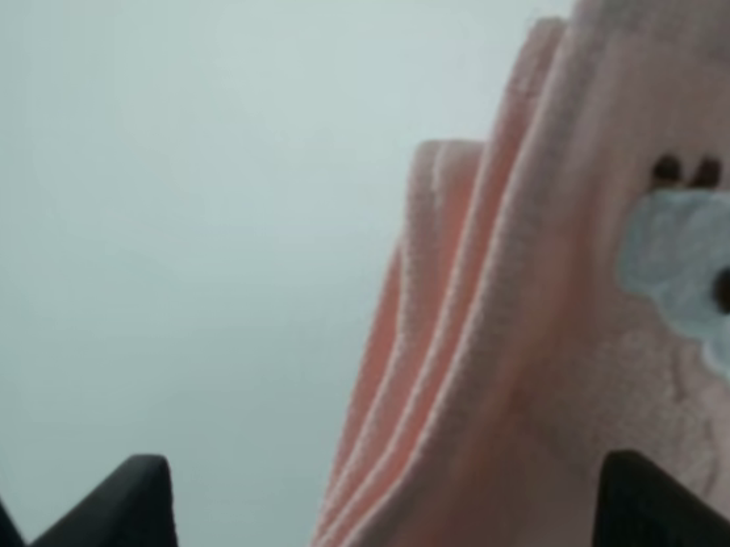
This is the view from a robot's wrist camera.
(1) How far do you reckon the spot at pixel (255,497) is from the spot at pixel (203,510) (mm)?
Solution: Roughly 43 mm in a straight line.
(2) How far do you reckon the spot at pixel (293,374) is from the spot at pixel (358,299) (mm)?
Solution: Roughly 49 mm in a straight line.
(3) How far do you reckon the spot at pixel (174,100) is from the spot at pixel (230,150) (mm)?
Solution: Roughly 49 mm in a straight line.
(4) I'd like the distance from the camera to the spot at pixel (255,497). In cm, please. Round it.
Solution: That's 31 cm.
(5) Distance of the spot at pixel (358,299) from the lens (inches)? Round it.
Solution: Close to 10 in.
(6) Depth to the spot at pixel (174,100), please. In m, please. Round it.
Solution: Close to 0.34 m.
